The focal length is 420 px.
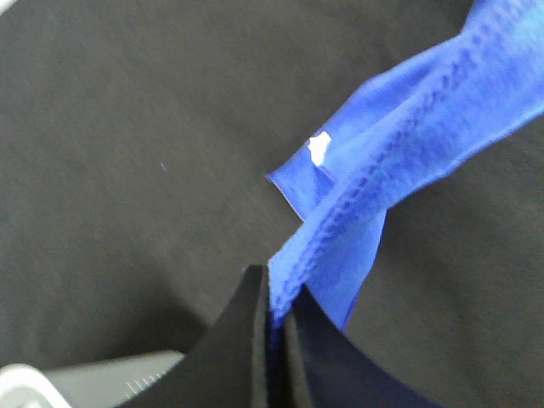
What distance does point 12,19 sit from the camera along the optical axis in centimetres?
68.2

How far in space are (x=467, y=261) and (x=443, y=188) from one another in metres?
0.070

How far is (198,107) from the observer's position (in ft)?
1.731

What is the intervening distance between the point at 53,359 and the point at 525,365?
1.698 feet

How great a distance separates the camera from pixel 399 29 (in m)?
0.448

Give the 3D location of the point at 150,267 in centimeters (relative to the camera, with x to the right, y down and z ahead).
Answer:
(-14.4, 9.8, 50.4)

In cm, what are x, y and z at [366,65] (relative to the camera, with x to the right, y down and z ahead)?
(10.4, -13.0, 45.5)

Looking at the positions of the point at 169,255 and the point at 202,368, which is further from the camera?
the point at 169,255

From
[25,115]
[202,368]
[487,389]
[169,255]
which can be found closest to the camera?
[202,368]

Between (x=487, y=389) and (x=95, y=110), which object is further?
(x=95, y=110)

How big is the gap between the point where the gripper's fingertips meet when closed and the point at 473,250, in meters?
0.319

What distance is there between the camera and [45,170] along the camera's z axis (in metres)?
0.602

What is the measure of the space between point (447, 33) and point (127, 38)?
0.417m

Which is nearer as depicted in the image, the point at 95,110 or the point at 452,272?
the point at 452,272

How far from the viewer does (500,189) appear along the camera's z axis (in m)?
0.382

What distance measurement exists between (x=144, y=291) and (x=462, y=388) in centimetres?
34.5

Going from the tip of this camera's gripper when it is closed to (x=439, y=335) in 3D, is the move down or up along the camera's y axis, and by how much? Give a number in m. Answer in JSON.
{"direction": "down", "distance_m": 0.102}

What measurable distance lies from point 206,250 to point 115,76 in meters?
0.287

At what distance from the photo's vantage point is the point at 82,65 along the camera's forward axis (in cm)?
61.2

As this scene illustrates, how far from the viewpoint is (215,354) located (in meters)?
0.074

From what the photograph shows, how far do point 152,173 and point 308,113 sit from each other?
8.36 inches

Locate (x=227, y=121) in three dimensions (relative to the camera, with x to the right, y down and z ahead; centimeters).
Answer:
(-5.2, -7.7, 50.7)

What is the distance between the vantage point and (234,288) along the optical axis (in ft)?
1.506

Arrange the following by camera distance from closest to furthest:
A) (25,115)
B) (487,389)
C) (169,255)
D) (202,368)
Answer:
1. (202,368)
2. (487,389)
3. (169,255)
4. (25,115)

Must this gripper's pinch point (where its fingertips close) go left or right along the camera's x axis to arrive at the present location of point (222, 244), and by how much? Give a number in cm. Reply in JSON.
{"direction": "left", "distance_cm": 5.4}

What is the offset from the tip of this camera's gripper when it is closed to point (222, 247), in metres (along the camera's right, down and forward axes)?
(-0.054, 0.039, 0.354)

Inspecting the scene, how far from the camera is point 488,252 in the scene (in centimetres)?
37.6
